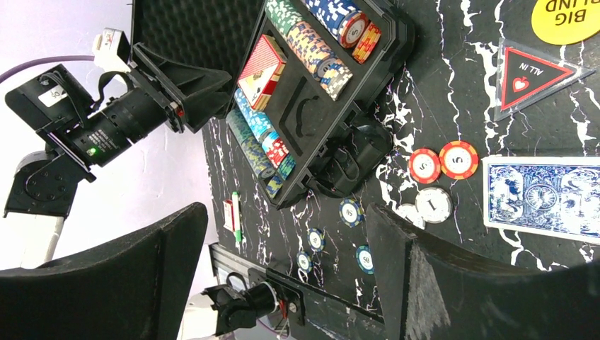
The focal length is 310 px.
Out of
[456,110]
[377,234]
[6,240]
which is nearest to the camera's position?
[377,234]

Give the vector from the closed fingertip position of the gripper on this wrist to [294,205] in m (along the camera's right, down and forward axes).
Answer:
(-0.003, 0.039, 0.400)

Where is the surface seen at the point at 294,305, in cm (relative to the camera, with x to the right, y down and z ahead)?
(-1.1, 25.6, 59.2)

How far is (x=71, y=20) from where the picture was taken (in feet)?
2.20

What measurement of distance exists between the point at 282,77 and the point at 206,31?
186 millimetres

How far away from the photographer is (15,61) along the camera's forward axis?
0.62 meters

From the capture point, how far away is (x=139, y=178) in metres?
0.77

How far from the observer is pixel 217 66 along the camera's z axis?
54.6 cm

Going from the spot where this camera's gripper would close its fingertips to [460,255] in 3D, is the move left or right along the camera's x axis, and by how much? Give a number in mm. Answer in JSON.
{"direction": "right", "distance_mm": 50}

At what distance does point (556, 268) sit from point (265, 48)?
1.377 feet

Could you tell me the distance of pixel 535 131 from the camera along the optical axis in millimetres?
261

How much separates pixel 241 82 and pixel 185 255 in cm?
41.7

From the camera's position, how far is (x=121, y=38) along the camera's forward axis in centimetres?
40.0

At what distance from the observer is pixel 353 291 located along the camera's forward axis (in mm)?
466

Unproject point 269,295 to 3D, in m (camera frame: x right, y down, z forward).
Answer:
(-0.064, 0.247, 0.622)

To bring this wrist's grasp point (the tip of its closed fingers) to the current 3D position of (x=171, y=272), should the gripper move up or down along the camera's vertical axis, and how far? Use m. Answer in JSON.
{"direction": "down", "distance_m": 0.018}

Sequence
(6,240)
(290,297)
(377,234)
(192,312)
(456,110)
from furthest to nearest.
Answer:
(290,297), (192,312), (6,240), (456,110), (377,234)

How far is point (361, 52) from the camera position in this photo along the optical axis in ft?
1.04

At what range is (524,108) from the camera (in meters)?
0.26

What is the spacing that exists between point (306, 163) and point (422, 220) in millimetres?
165

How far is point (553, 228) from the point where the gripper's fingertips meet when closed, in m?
0.24

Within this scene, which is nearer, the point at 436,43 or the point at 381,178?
the point at 436,43

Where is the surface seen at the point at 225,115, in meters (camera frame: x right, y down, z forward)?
(-0.142, -0.108, 0.580)

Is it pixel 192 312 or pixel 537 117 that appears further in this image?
pixel 192 312

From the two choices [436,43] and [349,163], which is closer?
[436,43]

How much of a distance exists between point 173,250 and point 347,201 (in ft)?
1.14

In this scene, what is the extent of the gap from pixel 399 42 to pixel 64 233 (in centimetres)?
77.2
